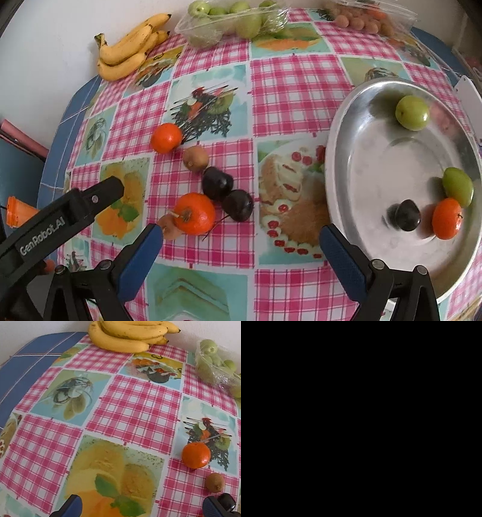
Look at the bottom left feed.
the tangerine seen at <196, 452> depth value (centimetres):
14.9
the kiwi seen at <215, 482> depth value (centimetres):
13.5
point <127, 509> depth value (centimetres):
14.1
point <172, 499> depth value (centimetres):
14.6
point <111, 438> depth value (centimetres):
19.3
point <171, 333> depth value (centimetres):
33.2
